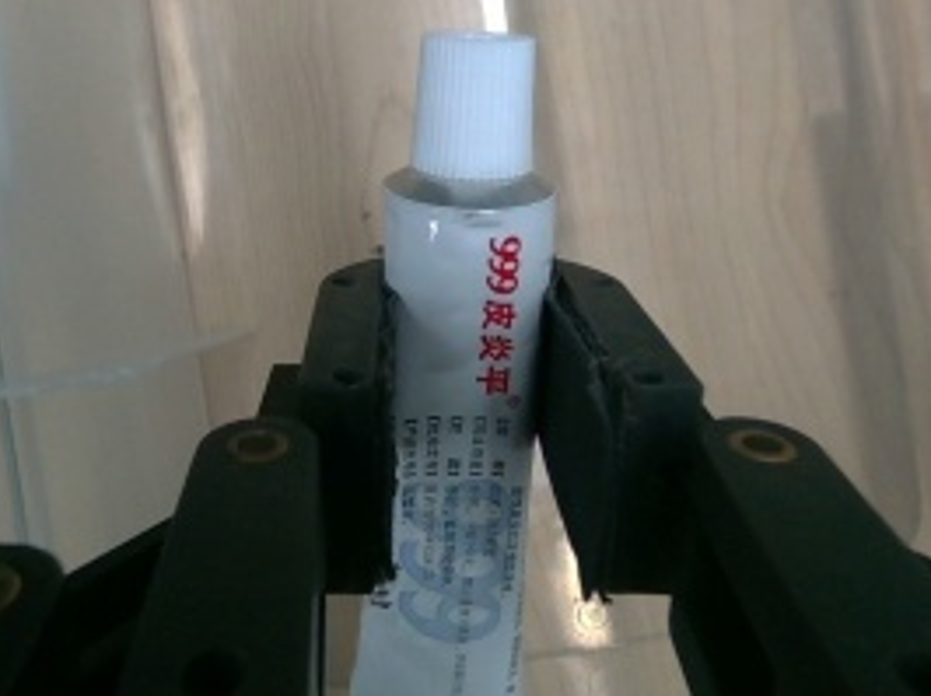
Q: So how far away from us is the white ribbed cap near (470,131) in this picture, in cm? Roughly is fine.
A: 9 cm
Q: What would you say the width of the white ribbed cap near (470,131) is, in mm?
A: 14 mm
